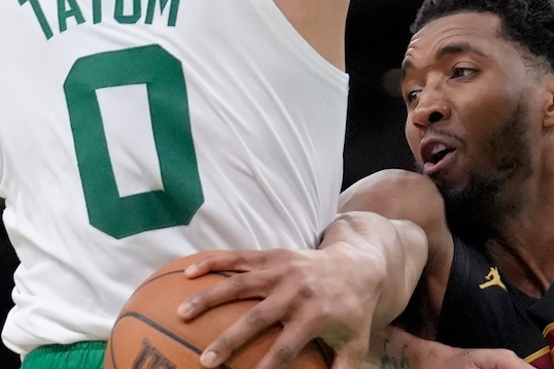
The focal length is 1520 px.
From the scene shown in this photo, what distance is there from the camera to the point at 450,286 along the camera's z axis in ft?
13.2

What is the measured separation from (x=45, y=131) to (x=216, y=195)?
0.39m

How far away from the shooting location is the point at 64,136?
9.91 ft

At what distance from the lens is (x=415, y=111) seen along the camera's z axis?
4249 millimetres

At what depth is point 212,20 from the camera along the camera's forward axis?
116 inches

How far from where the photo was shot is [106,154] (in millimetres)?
2957

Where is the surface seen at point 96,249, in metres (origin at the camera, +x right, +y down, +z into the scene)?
(-0.35, 0.13, 2.96)

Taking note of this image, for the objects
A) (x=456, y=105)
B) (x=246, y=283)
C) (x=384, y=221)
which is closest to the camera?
(x=246, y=283)

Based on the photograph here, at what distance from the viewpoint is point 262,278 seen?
2.67m

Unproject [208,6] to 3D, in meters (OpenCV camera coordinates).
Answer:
(-0.13, -0.35, 2.96)

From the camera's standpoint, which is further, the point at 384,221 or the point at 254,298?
the point at 384,221

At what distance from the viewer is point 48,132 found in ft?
9.99

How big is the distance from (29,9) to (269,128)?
1.87 ft

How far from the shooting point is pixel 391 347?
3.84 metres

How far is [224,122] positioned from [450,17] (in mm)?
1635

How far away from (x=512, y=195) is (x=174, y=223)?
160 centimetres

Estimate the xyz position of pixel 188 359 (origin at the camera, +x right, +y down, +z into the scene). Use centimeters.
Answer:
(-15, 30, 260)

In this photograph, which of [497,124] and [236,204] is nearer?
[236,204]

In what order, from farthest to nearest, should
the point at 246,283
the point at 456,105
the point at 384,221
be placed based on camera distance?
the point at 456,105
the point at 384,221
the point at 246,283

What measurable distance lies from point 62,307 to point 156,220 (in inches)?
10.1

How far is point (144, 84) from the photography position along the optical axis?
2.95 m

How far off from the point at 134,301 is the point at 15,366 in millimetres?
12620

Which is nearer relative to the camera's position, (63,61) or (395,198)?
(63,61)
